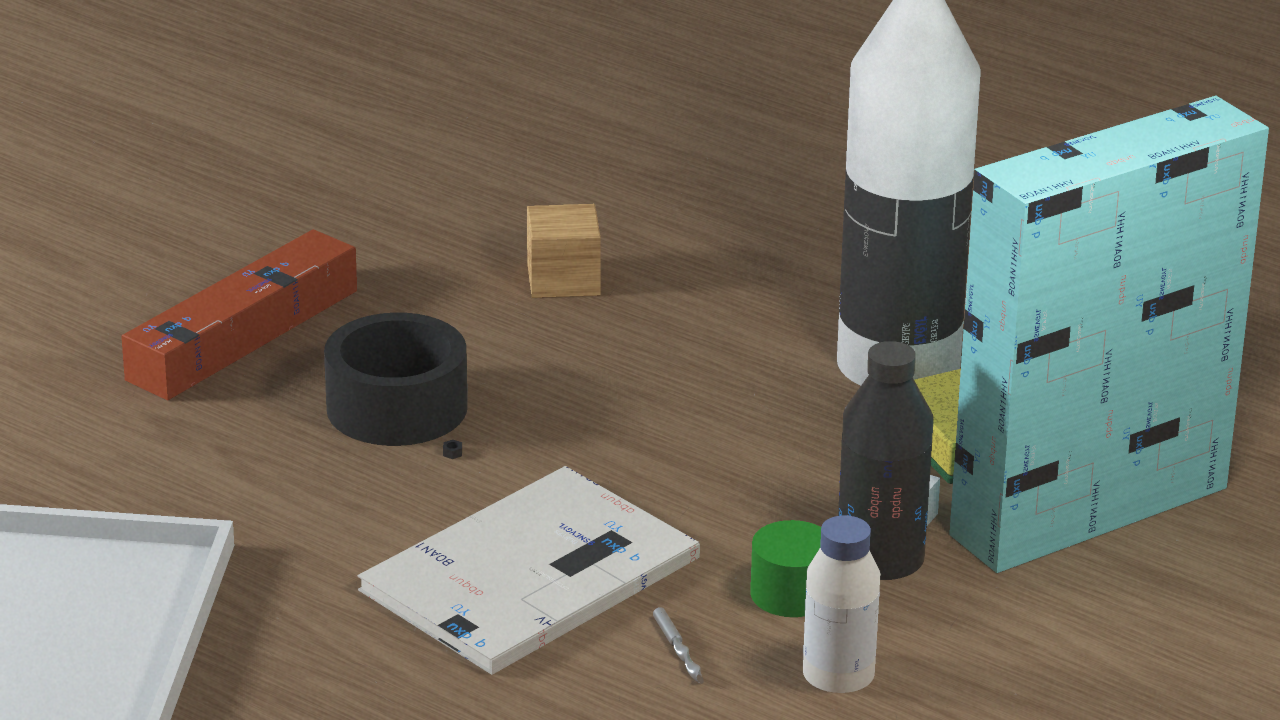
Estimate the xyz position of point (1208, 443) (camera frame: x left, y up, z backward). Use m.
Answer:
(-0.378, -0.055, -2.349)

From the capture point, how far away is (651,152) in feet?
9.128

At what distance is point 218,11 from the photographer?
2.989 metres

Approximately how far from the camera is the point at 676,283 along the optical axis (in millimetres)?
2608

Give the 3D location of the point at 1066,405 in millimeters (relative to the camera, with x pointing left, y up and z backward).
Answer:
(-272, -29, -2255)

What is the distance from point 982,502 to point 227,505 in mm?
500

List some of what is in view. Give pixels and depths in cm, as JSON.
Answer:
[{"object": "nut", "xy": [452, 449], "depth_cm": 240.0}]

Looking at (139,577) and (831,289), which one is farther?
(831,289)

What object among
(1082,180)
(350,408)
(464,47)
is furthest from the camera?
(464,47)

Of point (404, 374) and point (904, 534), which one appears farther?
point (404, 374)

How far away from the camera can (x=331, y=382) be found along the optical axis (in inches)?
95.22

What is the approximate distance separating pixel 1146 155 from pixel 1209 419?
0.732ft

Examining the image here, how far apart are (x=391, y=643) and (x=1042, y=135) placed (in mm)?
841

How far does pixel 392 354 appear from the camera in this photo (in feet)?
8.132

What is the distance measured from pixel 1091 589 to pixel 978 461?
0.111 m

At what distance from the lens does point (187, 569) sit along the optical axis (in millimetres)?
2282

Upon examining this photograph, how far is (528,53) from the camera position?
9.607 ft

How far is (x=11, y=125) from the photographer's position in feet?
9.215
